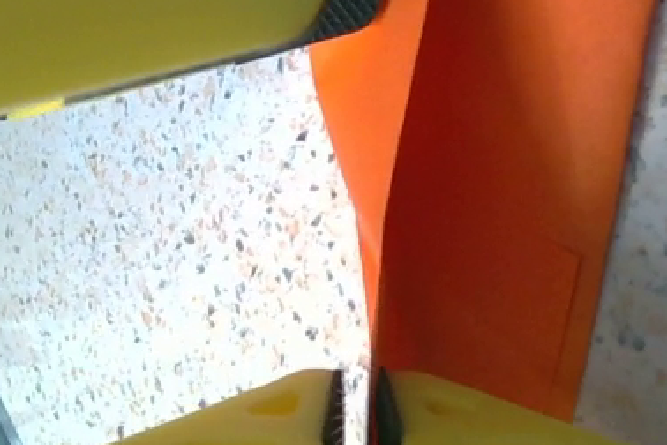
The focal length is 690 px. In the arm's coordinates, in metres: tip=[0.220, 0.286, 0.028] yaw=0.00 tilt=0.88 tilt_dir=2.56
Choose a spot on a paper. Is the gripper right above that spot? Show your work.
Paper: pixel (544, 36)
Going straight down, the gripper lands at: (445, 369)
Offset right in the image ≈ 0.018 m
Offset up in the image ≈ 0.049 m
Image right, in the arm's axes = (cos(yaw), sin(yaw)) = (cos(0.00), sin(0.00)) = (1.000, 0.000)
Image up, in the arm's axes = (-sin(yaw), cos(yaw)) = (0.000, 1.000)
Move = offset right · image right + offset up · image up = 0.018 · (1.000, 0.000) + 0.049 · (0.000, 1.000) = (0.018, 0.049) m
New position = tip + move = (0.220, 0.286) + (0.018, 0.049) = (0.238, 0.335) m
Length of the move = √(0.018² + 0.049²) = 0.052 m
Lined up (within 0.02 m)? 0.052 ≥ 0.02, so no
